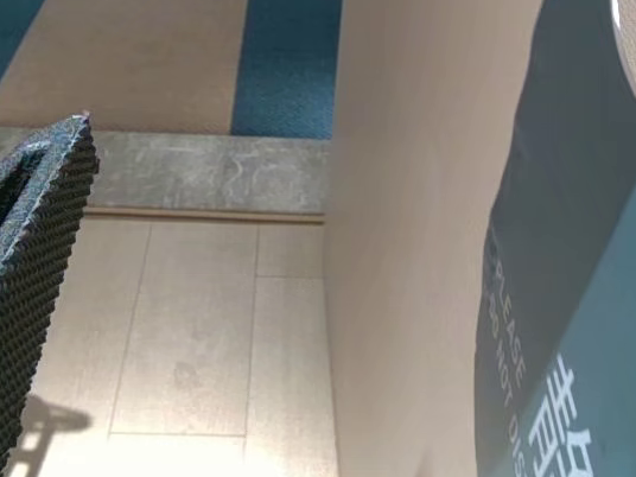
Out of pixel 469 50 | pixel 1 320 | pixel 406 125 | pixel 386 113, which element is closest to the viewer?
pixel 1 320

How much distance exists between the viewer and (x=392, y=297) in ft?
2.065

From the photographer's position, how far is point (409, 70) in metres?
0.569

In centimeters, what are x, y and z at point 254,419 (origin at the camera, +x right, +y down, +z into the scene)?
(-9.5, 26.6, 115.9)

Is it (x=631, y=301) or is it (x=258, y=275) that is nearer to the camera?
(x=631, y=301)

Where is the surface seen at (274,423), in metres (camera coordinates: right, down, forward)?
(-0.065, 0.271, 1.157)

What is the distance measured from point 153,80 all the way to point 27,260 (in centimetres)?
169.5

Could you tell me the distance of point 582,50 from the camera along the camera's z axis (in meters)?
0.123

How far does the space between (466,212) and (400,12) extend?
263 mm

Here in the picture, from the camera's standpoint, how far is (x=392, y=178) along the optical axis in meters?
0.636

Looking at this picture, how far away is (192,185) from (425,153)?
101.9 cm

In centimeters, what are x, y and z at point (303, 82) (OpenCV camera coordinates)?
(-3.4, -35.9, 172.9)

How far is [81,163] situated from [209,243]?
1291 millimetres

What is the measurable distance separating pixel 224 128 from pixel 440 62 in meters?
1.173

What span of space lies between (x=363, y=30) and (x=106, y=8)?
50.63 inches

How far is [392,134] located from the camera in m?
0.638

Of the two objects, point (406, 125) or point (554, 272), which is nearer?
point (554, 272)

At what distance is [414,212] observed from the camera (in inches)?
21.32

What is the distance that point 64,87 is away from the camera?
168.4 cm

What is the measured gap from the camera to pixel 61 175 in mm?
103

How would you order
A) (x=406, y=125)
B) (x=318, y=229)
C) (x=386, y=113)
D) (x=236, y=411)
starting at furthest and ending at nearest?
(x=318, y=229) → (x=236, y=411) → (x=386, y=113) → (x=406, y=125)

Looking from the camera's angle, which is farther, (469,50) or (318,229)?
(318,229)

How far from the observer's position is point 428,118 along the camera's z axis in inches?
19.70
